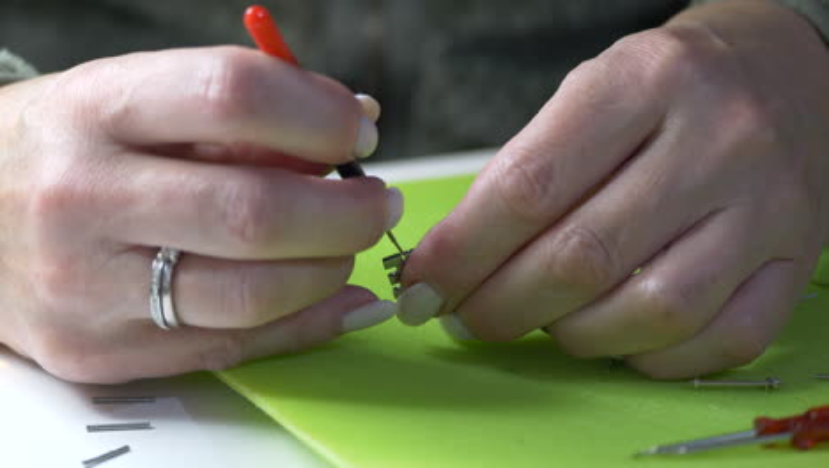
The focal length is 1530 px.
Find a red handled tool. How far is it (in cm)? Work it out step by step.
Pixel: (284, 52)
Endpoints: (250, 7), (404, 259)
Span in pixels = sqrt((404 - 250)^2 + (259 - 7)^2) = 295 px
True span ≈ 7.2 cm
Depth = focal length * true span / span in pixels = 1530 * 7.2 / 295 = 37.3 cm
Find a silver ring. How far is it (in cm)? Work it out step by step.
Pixel: (163, 288)
Endpoints: (163, 247), (163, 328)
Span in pixels = 328 - 247 = 81 px
True span ≈ 2.0 cm
Depth = focal length * true span / span in pixels = 1530 * 2.0 / 81 = 37.8 cm
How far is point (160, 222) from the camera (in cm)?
36.6
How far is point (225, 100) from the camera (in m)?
0.355
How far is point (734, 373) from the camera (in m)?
0.408
